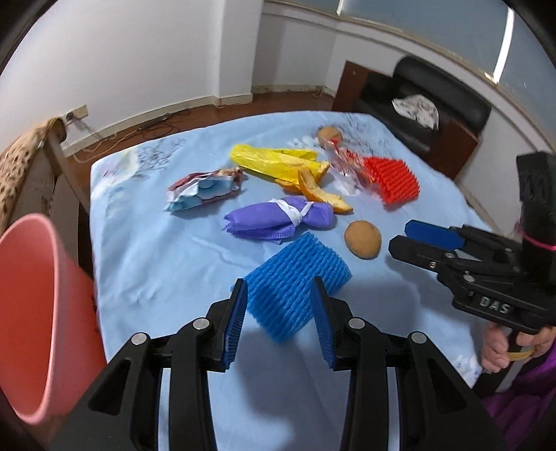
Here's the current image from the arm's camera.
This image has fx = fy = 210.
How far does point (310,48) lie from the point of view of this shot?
1503 mm
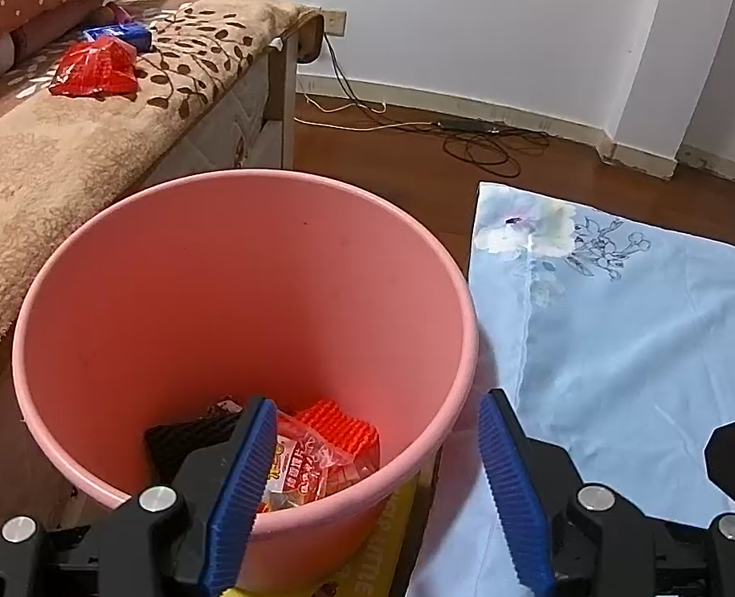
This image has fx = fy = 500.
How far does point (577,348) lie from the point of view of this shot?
268 mm
